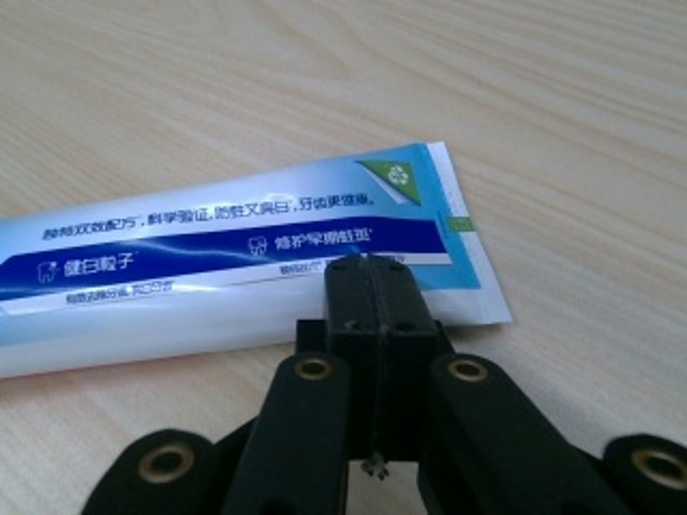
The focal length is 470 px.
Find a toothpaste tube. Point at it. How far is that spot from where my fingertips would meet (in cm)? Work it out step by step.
Where the fingertips would meet: pixel (353, 284), depth: about 11.2 cm
Toothpaste tube: pixel (174, 273), depth: about 11.2 cm
Forward = object depth - fingertip depth = 11.2 - 11.2 = 0.0 cm
Right of the fingertips: about -4.3 cm
Down from the fingertips: about -0.3 cm
Straight-line distance = sqrt(forward^2 + right^2 + down^2) = sqrt(0.0^2 + (-4.3)^2 + (-0.3)^2) = 4.3 cm
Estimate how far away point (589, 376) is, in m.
0.11
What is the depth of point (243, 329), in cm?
11.5
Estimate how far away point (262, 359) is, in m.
0.12
